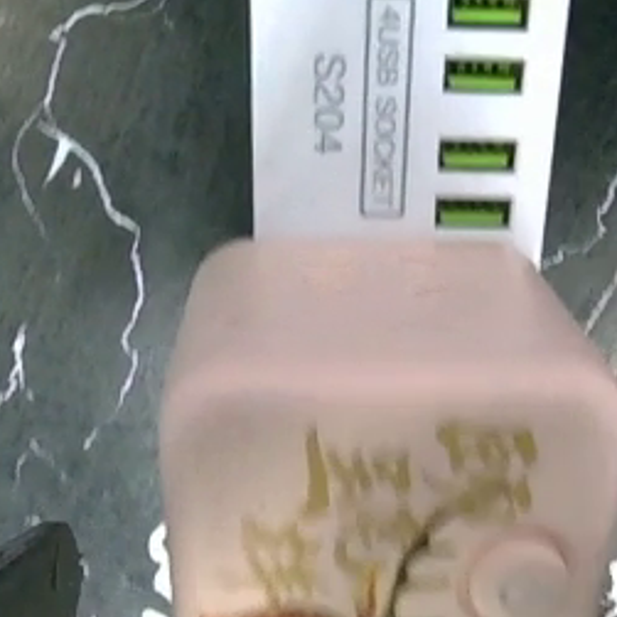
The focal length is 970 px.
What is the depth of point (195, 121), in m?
0.180
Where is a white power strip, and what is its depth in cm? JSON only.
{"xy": [409, 15], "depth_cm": 14.6}
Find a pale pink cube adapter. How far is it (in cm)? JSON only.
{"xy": [396, 421], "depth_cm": 11.0}
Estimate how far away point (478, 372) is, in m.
0.111
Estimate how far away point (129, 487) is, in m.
0.213
